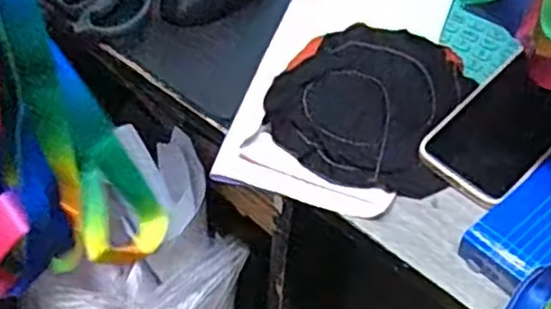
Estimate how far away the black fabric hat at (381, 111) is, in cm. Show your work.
Edge pixels: (266, 92), (470, 92)
Real size ≈ 15.4 cm
Size in pixels = 470 - 266 = 204 px
Focal length ≈ 730 px
Distance from the camera = focal length * real size / size in pixels = 730 * 15.4 / 204 = 55.1 cm
